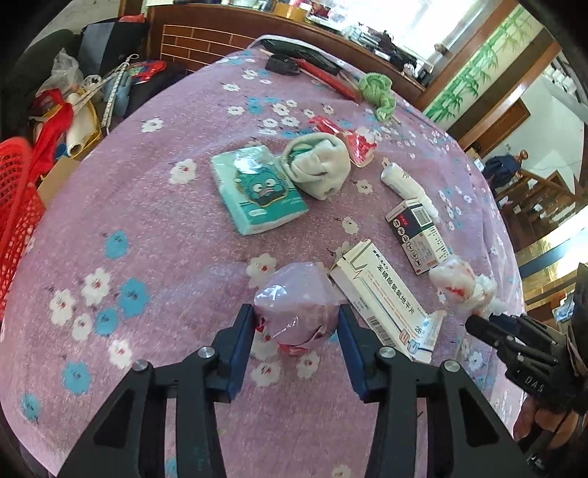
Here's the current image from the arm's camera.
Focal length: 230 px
Input: how far away is pixel (340, 407) from the camera in this shot
Report lengths in cm. Round it. Spell it out.
Output: Fourteen centimetres
Input: How far off is pixel (365, 206) from whoever took this picture? Report lengths in cm. Round it. Spell it out.
Output: Twenty-three centimetres
Input: How far does pixel (466, 327) sit from pixel (365, 206)? Report lengths in cm. Round it. Spell it out.
Output: Sixteen centimetres
Input: Taking 31 centimetres as the threshold, is pixel (437, 121) beyond it from the camera?
Output: Yes
Input: Could you tell me how far apart pixel (437, 121) and pixel (304, 416) really are? Report lengths in cm. Round it. Spell it out.
Output: One hundred thirteen centimetres
Input: In this picture, how far from the camera is pixel (304, 416)? Report lengths in cm. Round it. Spell it out.
Output: Thirteen centimetres
Input: Camera-to-pixel (466, 327) range? Report lengths in cm. Round it. Spell it out.
Output: Fifteen centimetres
Input: Depth of pixel (339, 379) from the viewer? Report lengths in cm. Round it. Spell it out.
Output: Fifteen centimetres
